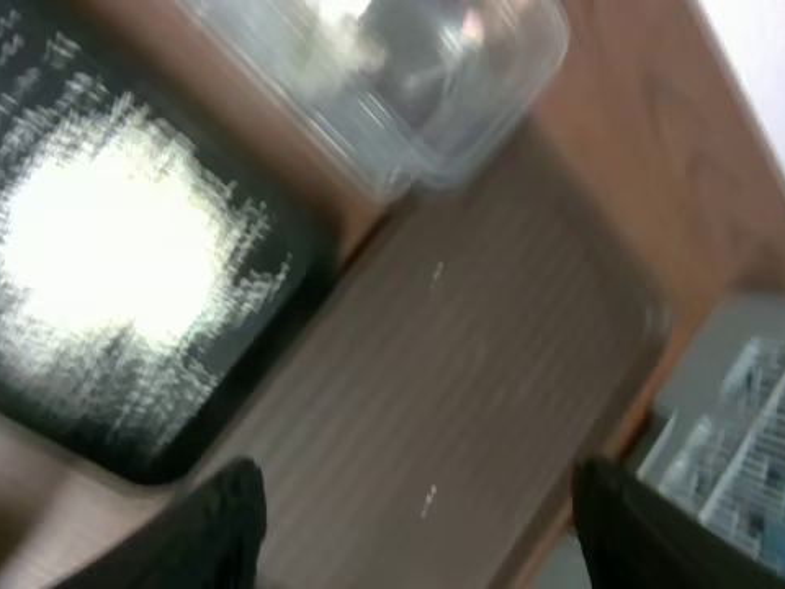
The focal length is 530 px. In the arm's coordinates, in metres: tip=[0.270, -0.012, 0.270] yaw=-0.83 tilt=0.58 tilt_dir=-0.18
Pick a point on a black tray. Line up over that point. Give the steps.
Black tray: at (15, 100)
Spot straight below the gripper: (211, 302)
Error right in the image: about -0.096 m
Error up in the image: about 0.114 m
Image right, in the arm's axes = (cos(yaw), sin(yaw)) = (cos(-0.83), sin(-0.83)) = (0.675, -0.738)
Image up, in the arm's axes = (-sin(yaw), cos(yaw)) = (0.738, 0.675)
Move = error right * image right + error up * image up = -0.096 * (0.675, -0.738) + 0.114 * (0.738, 0.675) = (0.019, 0.148) m
Goal = tip + move = (0.270, -0.012) + (0.019, 0.148) = (0.289, 0.136) m
Length of the move = sqrt(0.019^2 + 0.148^2) = 0.149 m
Lined up before the move (within 0.02 m)? 0.149 >= 0.02, so no
